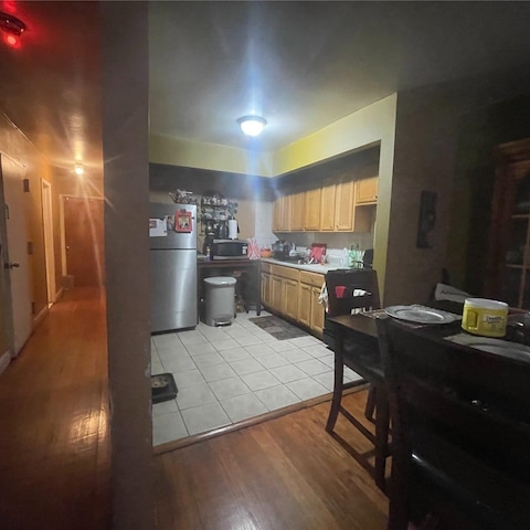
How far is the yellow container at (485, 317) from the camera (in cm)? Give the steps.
Endpoints: (462, 317), (508, 317)
Physical span ≈ 18.5 cm
Apparent span = 508 − 462 = 46 px
Focal length ≈ 280 px
Depth = focal length × physical span / apparent span = 280 × 18.5 / 46 = 112.6 cm
